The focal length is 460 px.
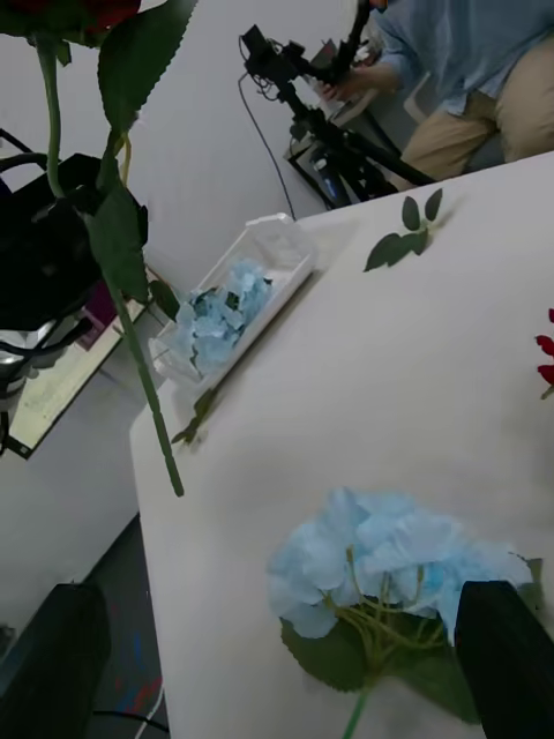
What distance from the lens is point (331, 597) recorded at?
11.33 inches

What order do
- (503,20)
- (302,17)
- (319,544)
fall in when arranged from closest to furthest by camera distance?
(319,544), (503,20), (302,17)

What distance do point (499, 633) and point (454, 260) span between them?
515mm

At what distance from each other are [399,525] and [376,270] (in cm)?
49.2

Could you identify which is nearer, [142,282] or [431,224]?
[142,282]

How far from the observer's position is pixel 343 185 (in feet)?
4.33

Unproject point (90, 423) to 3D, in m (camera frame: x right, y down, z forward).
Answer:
(-1.024, 0.295, 2.567)

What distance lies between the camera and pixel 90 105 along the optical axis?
2.13 metres

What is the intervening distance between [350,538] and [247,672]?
195 millimetres

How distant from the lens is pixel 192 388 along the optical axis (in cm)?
83.4

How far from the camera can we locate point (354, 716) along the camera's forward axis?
10.99 inches

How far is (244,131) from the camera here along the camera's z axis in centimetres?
243.4

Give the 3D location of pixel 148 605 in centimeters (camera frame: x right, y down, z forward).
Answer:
(-56.3, 107.6, 206.7)

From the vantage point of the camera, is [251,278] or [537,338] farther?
[251,278]

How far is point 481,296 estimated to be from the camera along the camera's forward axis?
0.46 metres

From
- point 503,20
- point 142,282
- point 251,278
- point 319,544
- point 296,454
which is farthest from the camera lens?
point 503,20

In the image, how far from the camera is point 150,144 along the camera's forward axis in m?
2.29

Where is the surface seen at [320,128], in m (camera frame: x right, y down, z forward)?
(0.126, -0.621, 1.155)

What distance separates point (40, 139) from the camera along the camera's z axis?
2.11 metres

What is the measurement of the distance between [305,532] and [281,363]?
0.42 metres

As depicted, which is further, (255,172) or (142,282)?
(255,172)

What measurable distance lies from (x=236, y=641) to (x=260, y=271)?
0.63 metres

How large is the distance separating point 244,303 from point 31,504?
7.659 feet
